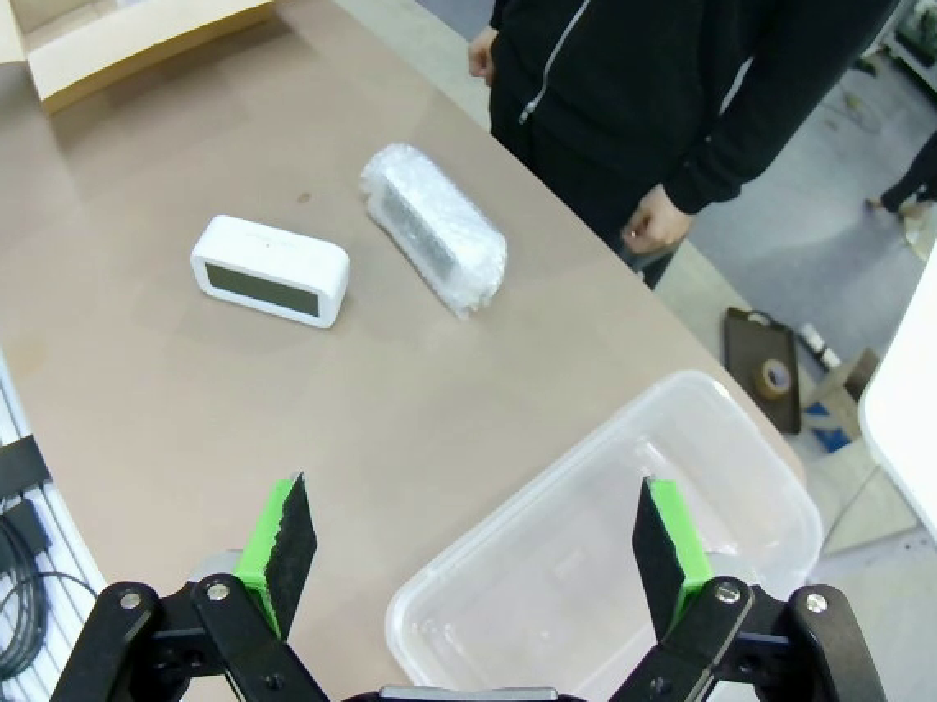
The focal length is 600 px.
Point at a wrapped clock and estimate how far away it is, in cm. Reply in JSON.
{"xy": [432, 227], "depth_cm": 52.9}
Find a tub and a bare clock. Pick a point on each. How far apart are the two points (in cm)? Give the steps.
Tub: at (604, 573), depth ≈ 47.2 cm
Bare clock: at (271, 271), depth ≈ 48.7 cm
Offset across the image ≈ 38.5 cm
Depth offset = 48.7 - 47.2 = 1.5 cm
Total distance = √(offset across the image² + depth offset²) = √(38.5² + 1.5²) = 38.5 cm
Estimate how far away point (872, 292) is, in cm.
198.3
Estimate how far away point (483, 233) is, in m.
0.525
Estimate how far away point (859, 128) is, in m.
2.585
